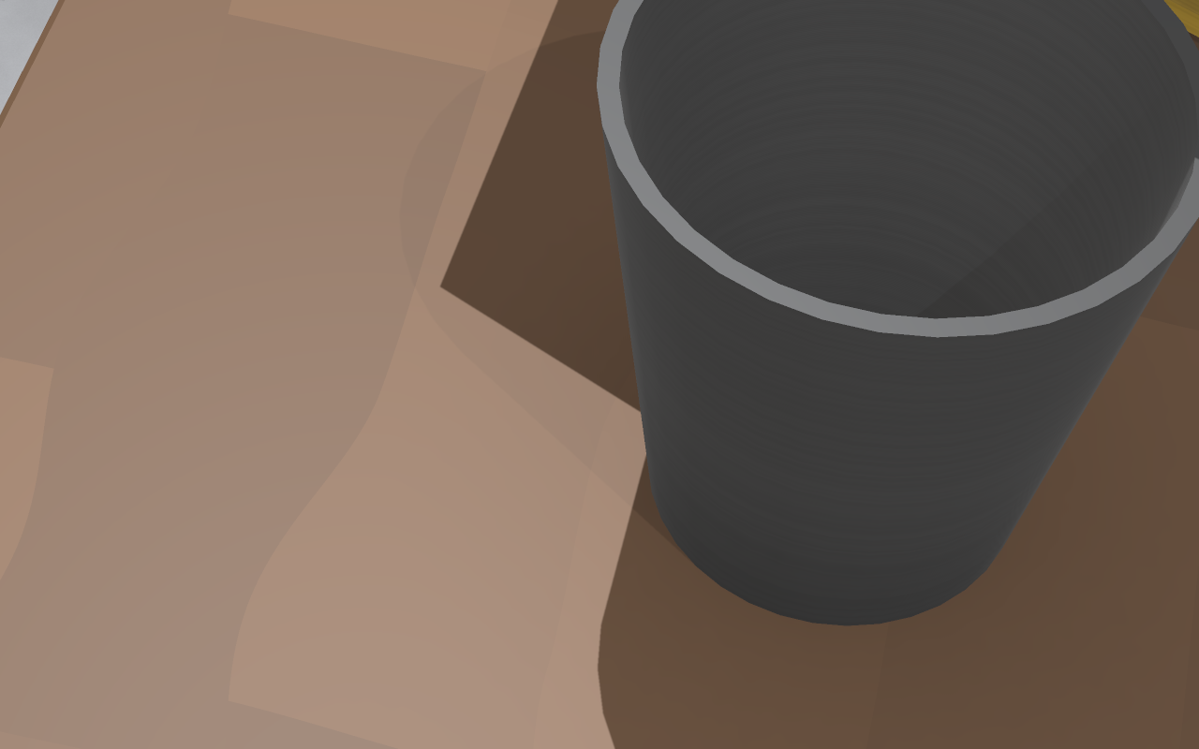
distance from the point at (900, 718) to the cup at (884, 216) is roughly 8 cm
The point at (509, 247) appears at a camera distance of 47 cm.
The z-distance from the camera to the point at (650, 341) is 39 cm.
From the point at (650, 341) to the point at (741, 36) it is 5 cm.
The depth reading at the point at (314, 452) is 44 cm.
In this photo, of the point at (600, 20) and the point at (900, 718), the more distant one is the point at (600, 20).
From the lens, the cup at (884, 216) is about 44 cm away.
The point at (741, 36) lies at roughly 41 cm from the camera.
